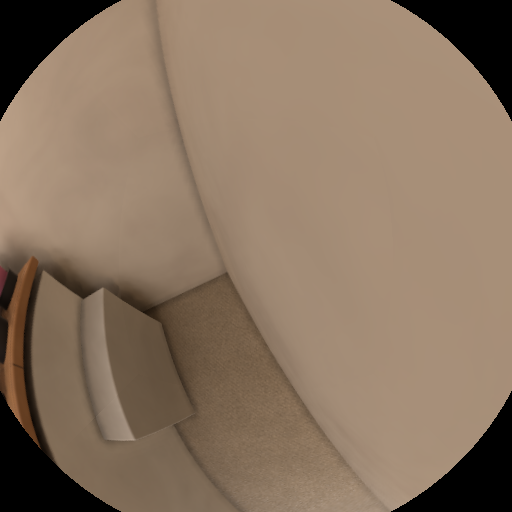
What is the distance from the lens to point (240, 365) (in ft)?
2.412

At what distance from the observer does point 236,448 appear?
0.462m

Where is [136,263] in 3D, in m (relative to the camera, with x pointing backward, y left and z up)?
(-0.653, 0.534, -0.034)

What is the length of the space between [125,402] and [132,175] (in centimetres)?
69.5

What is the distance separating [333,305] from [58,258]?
902 mm

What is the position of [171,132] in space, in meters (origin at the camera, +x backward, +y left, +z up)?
(-0.381, 0.249, 0.363)

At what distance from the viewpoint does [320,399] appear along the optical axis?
225mm

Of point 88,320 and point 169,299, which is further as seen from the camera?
point 169,299

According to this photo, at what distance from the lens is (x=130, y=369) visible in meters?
0.401

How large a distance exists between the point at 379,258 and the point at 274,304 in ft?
0.622

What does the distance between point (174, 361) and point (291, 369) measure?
690 mm

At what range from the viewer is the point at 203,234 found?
2.452 ft

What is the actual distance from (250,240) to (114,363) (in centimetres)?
58.4

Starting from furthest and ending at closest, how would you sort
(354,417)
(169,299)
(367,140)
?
(169,299), (354,417), (367,140)

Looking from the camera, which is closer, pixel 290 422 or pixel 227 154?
pixel 227 154

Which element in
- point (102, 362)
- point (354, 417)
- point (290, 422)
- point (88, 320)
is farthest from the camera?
point (290, 422)

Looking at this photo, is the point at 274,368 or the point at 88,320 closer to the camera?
the point at 88,320

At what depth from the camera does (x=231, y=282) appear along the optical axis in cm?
100.9

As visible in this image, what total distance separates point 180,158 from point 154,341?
31.51 inches

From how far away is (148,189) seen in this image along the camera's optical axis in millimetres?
474

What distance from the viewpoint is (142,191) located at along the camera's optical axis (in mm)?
466

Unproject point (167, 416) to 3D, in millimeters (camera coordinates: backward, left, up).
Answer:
(-394, 333, -603)

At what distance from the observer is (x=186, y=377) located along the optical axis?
694 millimetres
